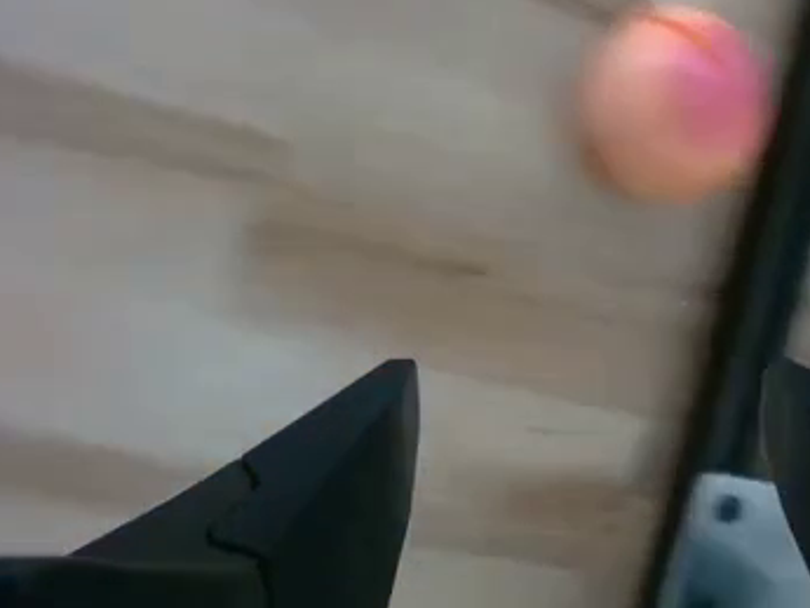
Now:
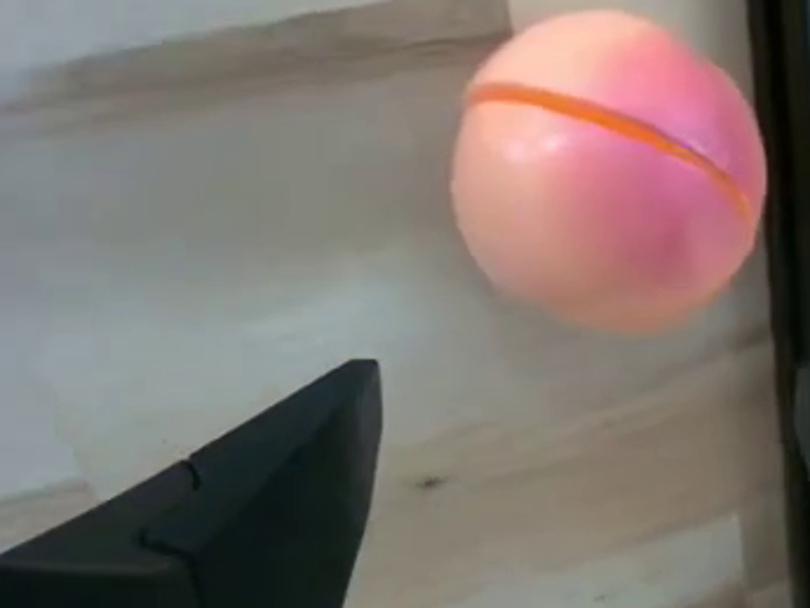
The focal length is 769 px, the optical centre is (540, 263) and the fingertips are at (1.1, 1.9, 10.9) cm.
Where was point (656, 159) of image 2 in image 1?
[712, 67]
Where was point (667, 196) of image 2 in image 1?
[711, 89]
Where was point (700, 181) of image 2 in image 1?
[730, 92]
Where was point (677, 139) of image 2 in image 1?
[727, 62]
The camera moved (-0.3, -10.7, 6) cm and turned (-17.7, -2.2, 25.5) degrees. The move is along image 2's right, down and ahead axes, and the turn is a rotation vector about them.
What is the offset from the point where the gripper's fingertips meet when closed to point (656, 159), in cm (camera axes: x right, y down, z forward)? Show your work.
Match in image 1: (712, 67)
Lens distortion: small
Corrected for the turn = (712, 67) rotated by (17.7, 2.2, -25.5) degrees = (596, -288)
Shift in y = -288 - 159 = -447 px
Pixels from centre = -288 - 263 = -551 px
Depth = (focal length * move down - pixels from centre * move ahead) / shift = (769 * (-10.7) - (-551) * 6) / (-447) = (-8228.3 - (-3306)) / (-447) = -4922.3 / (-447) = 11.0 cm
Right of the camera = (x - centre x) * depth / focal length = (656 - 540) * 11.0 / 769 = 1.7 cm
Down from the camera = (y - centre y) * depth / focal length = (159 - 263) * 11.0 / 769 = -1.5 cm
Offset = (right, down, depth) - fingertips = (1.7, -1.5, 11.0) - (1.1, 1.9, 10.9) = (0.6, -3.4, 0.1) cm
Between the fingers? no
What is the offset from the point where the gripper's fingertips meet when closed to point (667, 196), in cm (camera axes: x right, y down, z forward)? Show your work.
Match in image 1: (711, 89)
Lens distortion: small
Corrected for the turn = (711, 89) rotated by (17.7, 2.2, -25.5) degrees = (605, -261)
Shift in y = -261 - 196 = -457 px
Pixels from centre = -261 - 263 = -524 px
Depth = (focal length * move down - pixels from centre * move ahead) / shift = (769 * (-10.7) - (-524) * 6) / (-457) = (-8228.3 - (-3144)) / (-457) = -5084.3 / (-457) = 11.1 cm
Right of the camera = (x - centre x) * depth / focal length = (667 - 540) * 11.1 / 769 = 1.8 cm
Down from the camera = (y - centre y) * depth / focal length = (196 - 263) * 11.1 / 769 = -1.0 cm
Offset = (right, down, depth) - fingertips = (1.8, -1.0, 11.1) - (1.1, 1.9, 10.9) = (0.7, -2.9, 0.2) cm
Between the fingers? no
